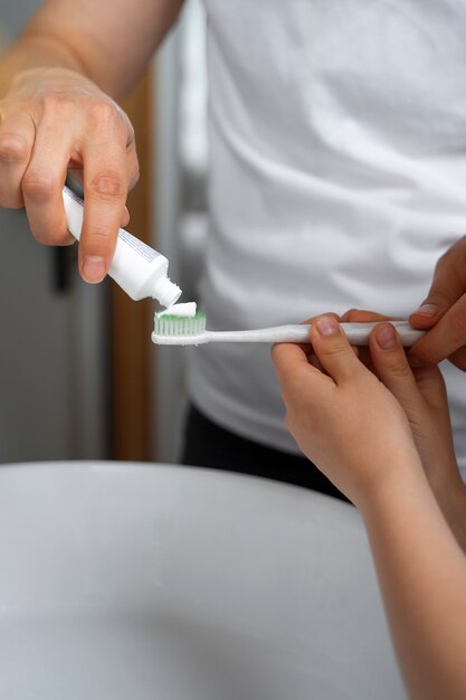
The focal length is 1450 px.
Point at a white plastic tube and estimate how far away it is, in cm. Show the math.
Position in the image: (129, 259)
Edges: (63, 198), (174, 301)
Span in pixels = √((174 − 63)² + (301 − 198)²) = 151 px
Physical span ≈ 8.6 cm
Depth = focal length × physical span ÷ span in pixels = 1450 × 8.6 ÷ 151 = 82.6 cm
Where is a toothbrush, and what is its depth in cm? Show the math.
Position in the image: (264, 334)
Edges: (154, 330), (422, 334)
Span in pixels = √((422 − 154)² + (334 − 330)²) = 268 px
Physical span ≈ 16.2 cm
Depth = focal length × physical span ÷ span in pixels = 1450 × 16.2 ÷ 268 = 87.6 cm
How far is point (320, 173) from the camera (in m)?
1.00
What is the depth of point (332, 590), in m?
0.90
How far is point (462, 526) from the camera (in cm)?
86.6
